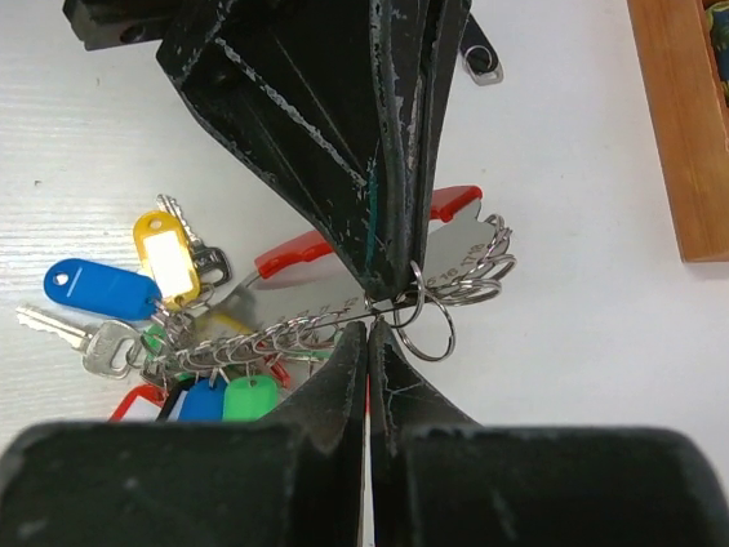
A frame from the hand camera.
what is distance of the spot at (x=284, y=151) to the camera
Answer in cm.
Along the camera's viewing axis, the spot at (x=284, y=151) is 13.4 cm out.
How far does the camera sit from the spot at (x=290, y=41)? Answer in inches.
The z-distance from the camera to the spot at (x=290, y=41) is 4.5 in.
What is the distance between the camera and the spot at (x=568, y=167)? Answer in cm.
Seen from the camera, the spot at (x=568, y=167) lies at a depth of 32.1 cm.
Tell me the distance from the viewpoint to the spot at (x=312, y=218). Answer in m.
The spot at (x=312, y=218) sits 0.137 m from the camera.
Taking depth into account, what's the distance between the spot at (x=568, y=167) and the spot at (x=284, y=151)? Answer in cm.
Going straight from the spot at (x=568, y=167) to the spot at (x=284, y=151) covers 24.4 cm.
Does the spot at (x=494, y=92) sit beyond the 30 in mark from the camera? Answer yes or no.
No.
